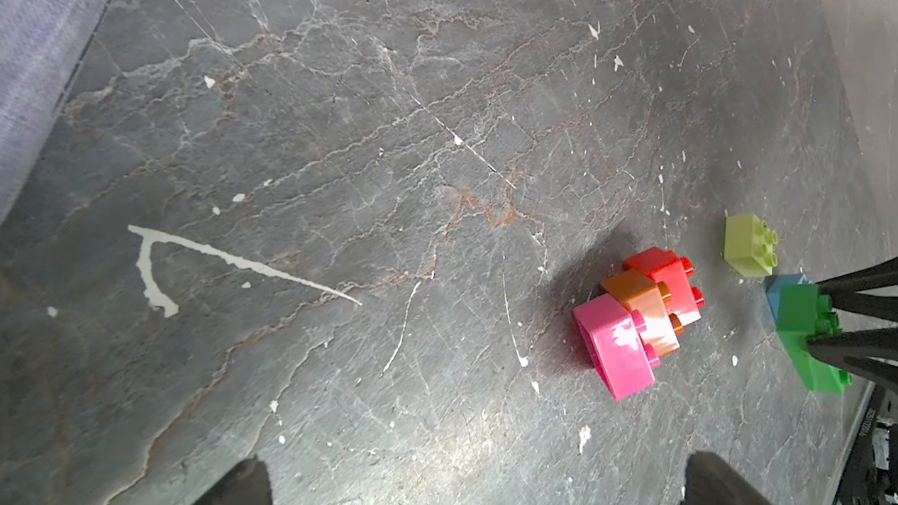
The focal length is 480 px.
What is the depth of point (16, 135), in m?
0.094
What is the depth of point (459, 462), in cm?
18.0
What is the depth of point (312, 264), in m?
0.157
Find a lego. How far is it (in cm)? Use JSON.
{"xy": [751, 242], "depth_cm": 32.6}
